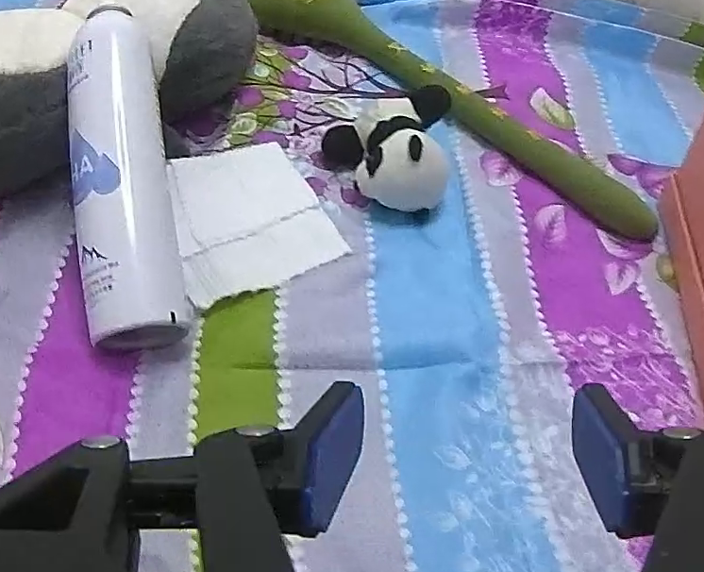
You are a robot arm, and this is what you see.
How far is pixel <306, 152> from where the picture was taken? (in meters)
0.528 m
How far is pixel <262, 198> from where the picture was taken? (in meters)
0.480 m
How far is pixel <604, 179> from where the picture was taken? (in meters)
0.514 m
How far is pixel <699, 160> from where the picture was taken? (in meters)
0.478 m
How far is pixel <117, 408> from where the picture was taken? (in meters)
0.360 m
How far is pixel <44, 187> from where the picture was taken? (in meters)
0.460 m
